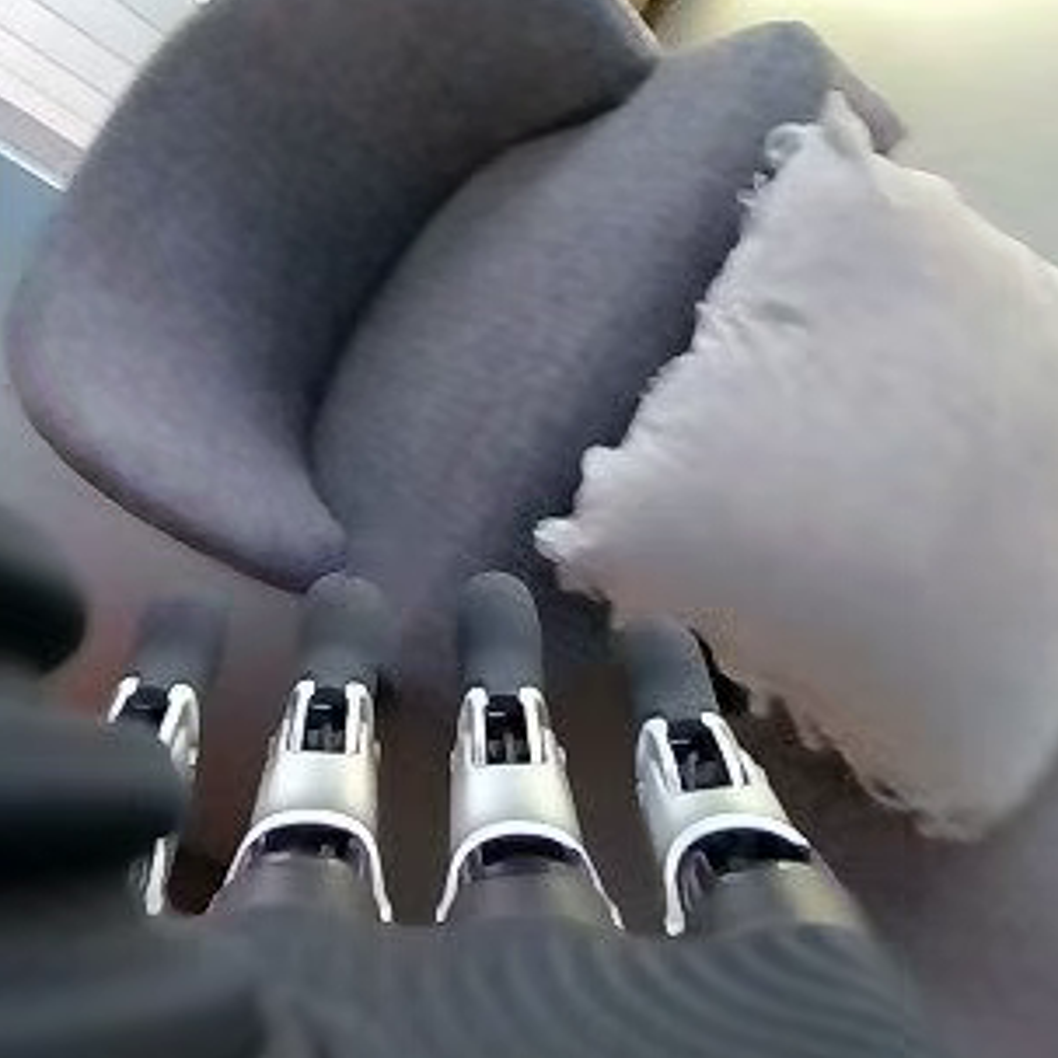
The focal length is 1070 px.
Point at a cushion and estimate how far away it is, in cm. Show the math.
Location: (913, 473)
Edges: (762, 691), (1033, 255)
Size in the image = √((1033 − 762)² + (691 − 255)²) = 513 px
True size ≈ 34.4 cm
Depth = focal length × true size / size in the image = 1070 × 34.4 / 513 = 71.8 cm
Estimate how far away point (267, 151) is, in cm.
125.1
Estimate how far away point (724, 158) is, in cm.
80.7
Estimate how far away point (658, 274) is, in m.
0.796
